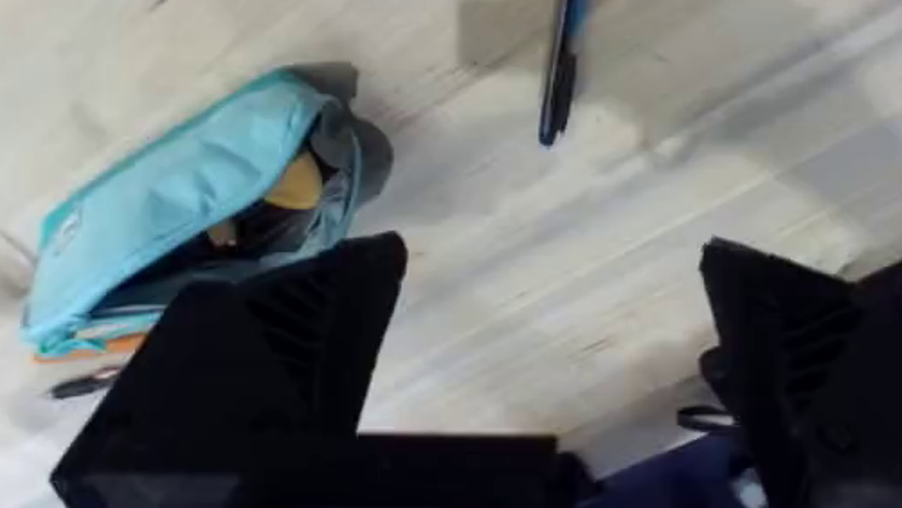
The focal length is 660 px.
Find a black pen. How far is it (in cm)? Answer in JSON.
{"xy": [566, 18], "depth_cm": 36.7}
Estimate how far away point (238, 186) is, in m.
0.33
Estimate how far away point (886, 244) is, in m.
0.43
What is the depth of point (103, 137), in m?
0.41
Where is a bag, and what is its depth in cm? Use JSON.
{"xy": [197, 199], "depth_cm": 33.2}
